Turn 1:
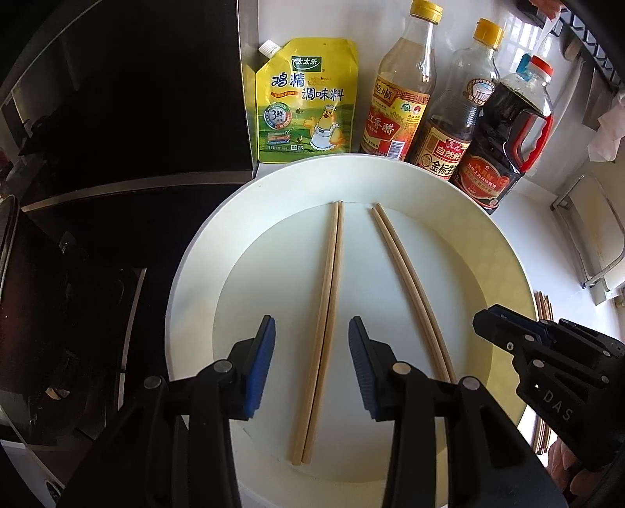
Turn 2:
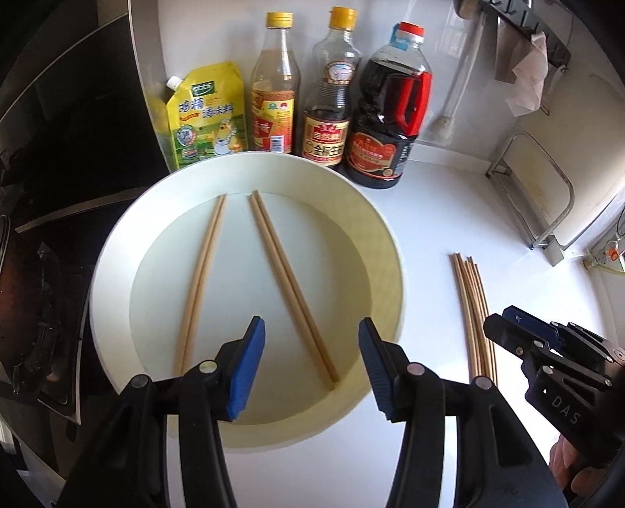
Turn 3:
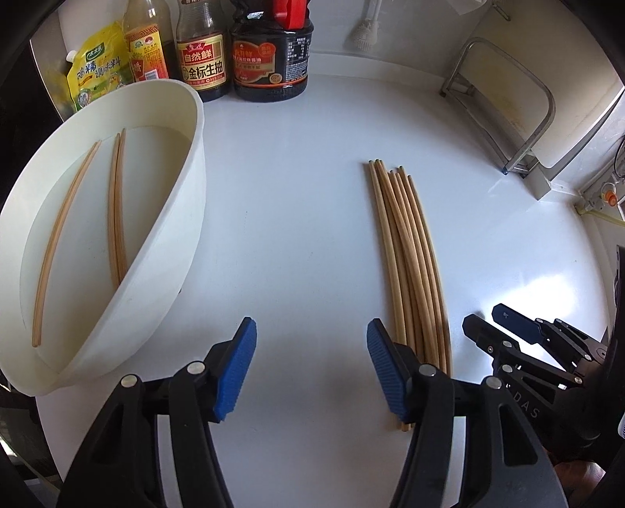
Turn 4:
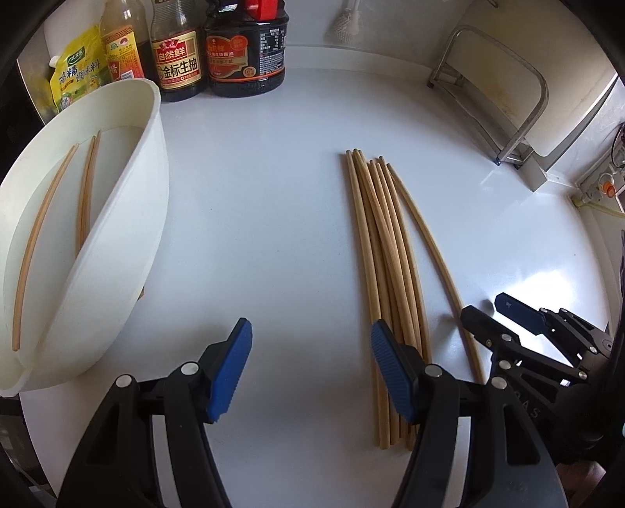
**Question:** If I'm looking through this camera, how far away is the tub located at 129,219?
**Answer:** roughly 0.089 metres

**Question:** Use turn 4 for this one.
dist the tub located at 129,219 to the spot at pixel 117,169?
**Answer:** roughly 0.117 metres

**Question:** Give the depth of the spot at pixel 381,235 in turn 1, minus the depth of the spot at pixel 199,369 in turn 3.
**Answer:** 0.154 metres

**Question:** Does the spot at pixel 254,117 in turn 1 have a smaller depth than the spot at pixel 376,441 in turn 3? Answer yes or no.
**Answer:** no

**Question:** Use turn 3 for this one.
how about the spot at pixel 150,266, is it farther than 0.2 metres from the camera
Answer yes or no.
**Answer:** no

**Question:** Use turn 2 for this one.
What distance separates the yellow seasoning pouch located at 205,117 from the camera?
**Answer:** roughly 0.291 metres

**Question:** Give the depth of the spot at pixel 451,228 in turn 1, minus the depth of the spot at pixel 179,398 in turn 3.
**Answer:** 0.162 metres

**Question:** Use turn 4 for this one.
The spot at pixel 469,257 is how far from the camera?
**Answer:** roughly 0.181 metres

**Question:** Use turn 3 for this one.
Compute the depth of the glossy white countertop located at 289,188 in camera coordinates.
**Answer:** roughly 0.200 metres

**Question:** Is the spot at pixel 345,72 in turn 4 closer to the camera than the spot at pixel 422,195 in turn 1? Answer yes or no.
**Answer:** no

